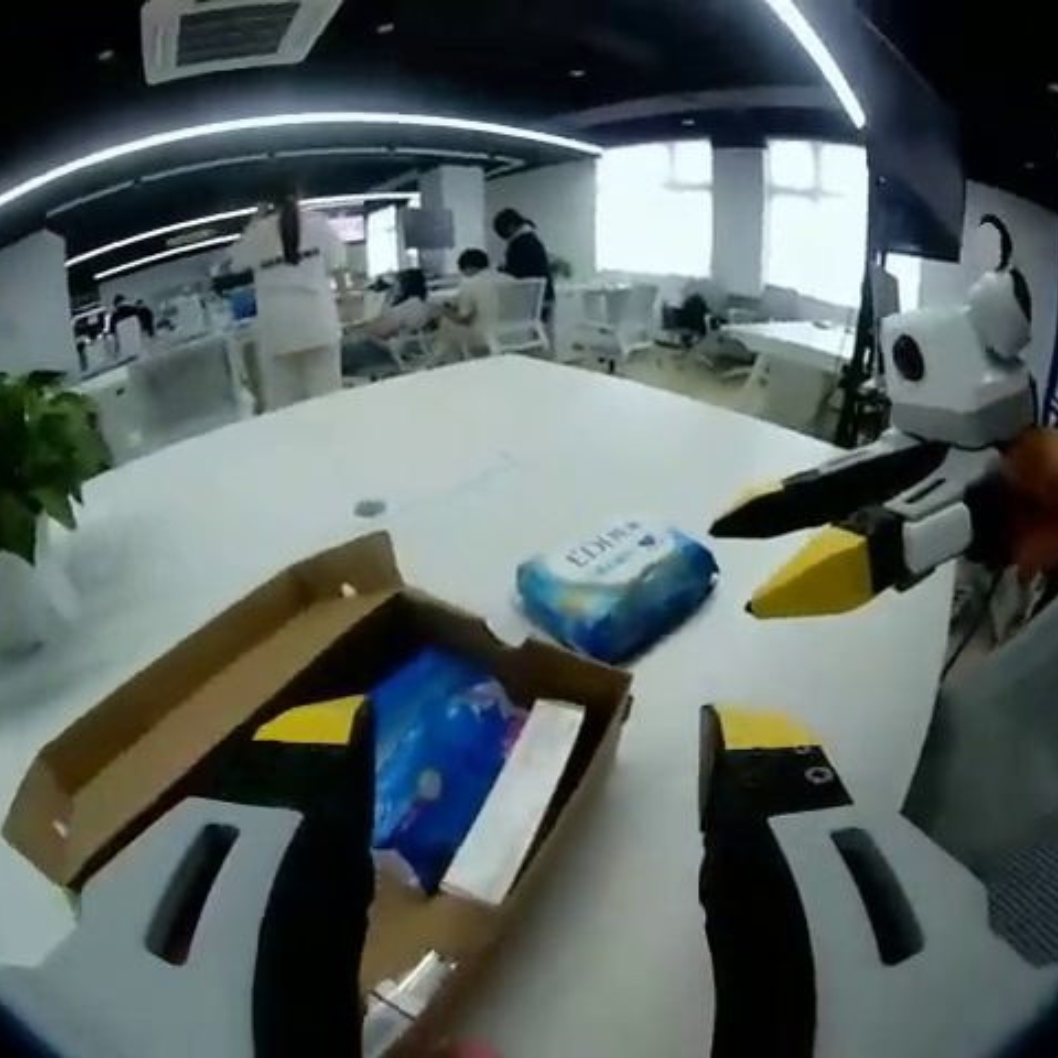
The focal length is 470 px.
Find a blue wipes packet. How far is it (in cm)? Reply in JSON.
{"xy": [609, 594], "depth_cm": 32.1}
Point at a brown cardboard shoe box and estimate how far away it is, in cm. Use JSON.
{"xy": [219, 682], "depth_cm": 29.1}
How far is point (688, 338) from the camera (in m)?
4.39
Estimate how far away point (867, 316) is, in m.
0.74
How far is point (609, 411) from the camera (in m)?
0.84
